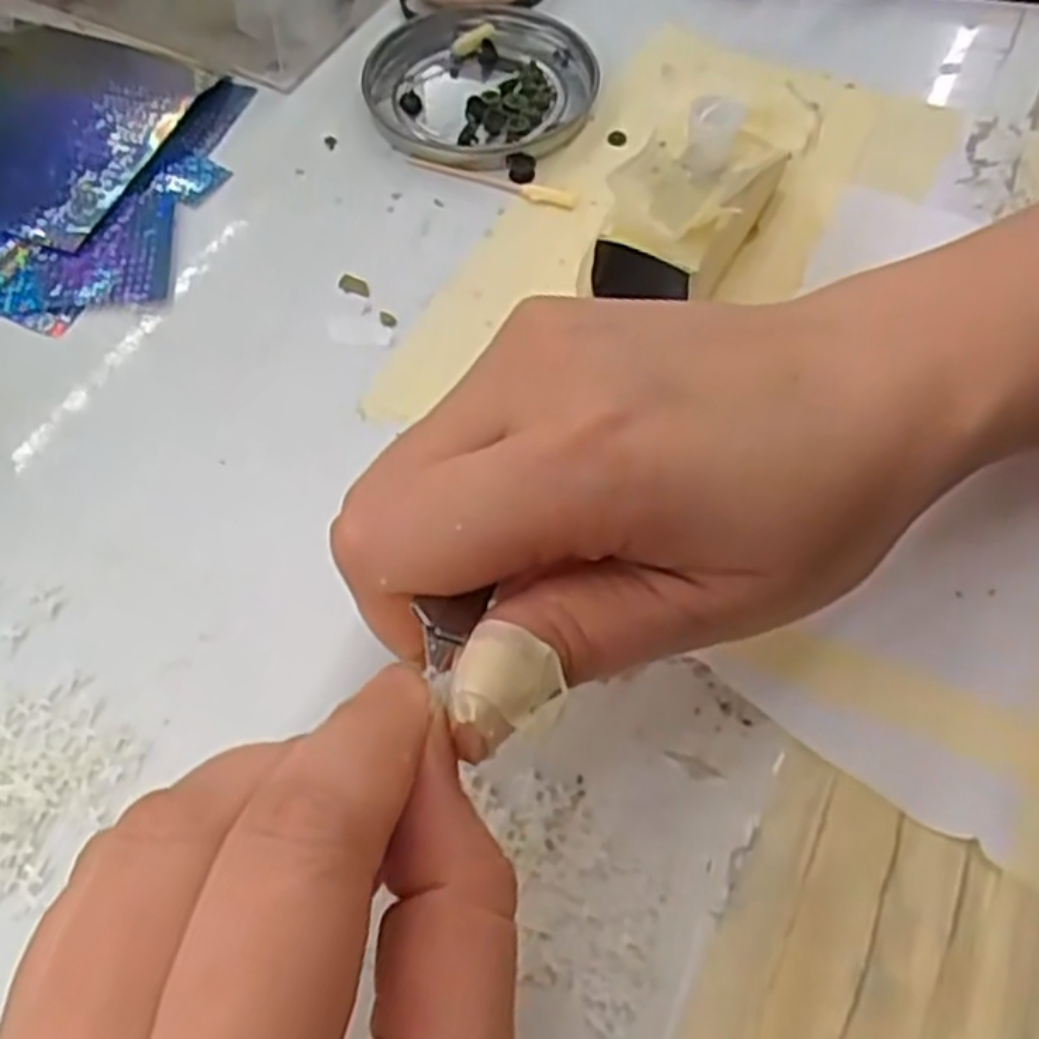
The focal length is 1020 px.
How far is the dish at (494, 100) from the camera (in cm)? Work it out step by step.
Opposite edges: (361, 89), (599, 89)
Actual span ~ 8.3 cm
Span in pixels = 599 - 361 = 238 px
Distance = focal length * actual span / span in pixels = 1020 * 8.3 / 238 = 35.6 cm
